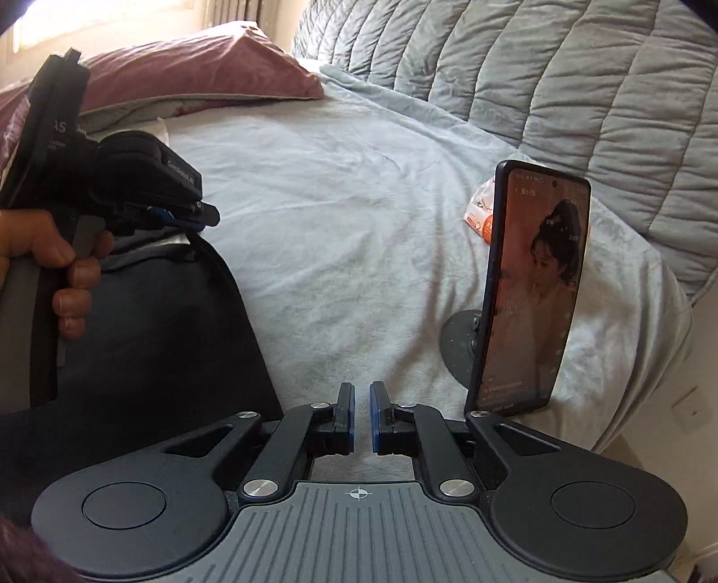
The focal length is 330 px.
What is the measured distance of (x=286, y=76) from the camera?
2.201 feet

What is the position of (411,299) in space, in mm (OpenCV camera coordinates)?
(41, -9, 272)

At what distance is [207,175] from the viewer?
38.4 cm

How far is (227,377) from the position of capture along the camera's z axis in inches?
7.68

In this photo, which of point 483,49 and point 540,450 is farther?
point 483,49

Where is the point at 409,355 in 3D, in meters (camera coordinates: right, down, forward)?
(0.033, 0.031, 0.233)

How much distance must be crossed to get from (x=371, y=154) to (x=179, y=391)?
45.3 centimetres

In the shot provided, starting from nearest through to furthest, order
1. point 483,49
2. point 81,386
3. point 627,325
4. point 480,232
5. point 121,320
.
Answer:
point 81,386
point 121,320
point 627,325
point 480,232
point 483,49

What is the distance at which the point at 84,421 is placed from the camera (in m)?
0.146

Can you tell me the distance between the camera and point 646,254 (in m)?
0.312

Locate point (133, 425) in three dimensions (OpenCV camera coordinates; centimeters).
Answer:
(-13.5, 6.8, 15.7)

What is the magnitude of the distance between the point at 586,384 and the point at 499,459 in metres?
0.231

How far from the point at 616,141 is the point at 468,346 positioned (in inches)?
16.31

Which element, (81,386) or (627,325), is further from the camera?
(627,325)

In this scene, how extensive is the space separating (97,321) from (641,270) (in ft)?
1.832

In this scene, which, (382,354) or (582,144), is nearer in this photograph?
(382,354)

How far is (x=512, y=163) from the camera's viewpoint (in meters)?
0.149

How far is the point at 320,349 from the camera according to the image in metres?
0.225

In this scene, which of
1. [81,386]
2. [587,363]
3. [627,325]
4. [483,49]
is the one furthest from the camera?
[483,49]

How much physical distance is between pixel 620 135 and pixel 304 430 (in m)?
0.550

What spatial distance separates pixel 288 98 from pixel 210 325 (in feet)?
2.429

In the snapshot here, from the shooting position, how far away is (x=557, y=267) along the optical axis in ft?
0.578

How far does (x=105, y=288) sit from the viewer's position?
0.222m
